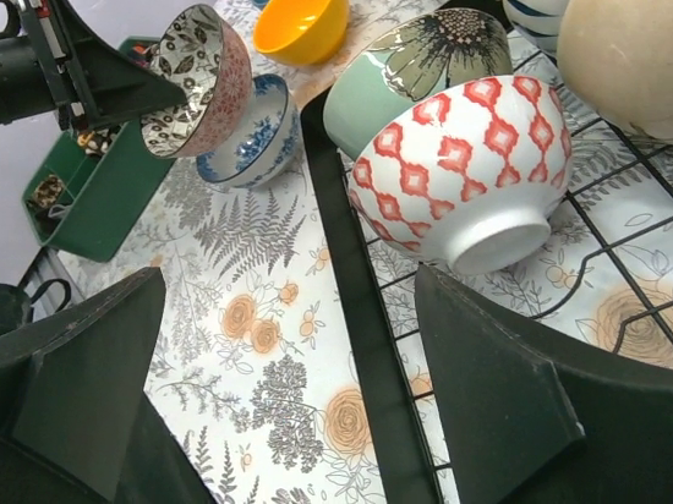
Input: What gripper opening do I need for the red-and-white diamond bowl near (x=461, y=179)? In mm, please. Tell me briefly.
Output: The red-and-white diamond bowl near (x=461, y=179): about 100 mm.
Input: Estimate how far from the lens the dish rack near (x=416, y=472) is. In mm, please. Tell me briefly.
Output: It's 230 mm away.
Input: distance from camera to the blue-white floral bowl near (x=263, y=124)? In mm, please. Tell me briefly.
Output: I'd estimate 497 mm.
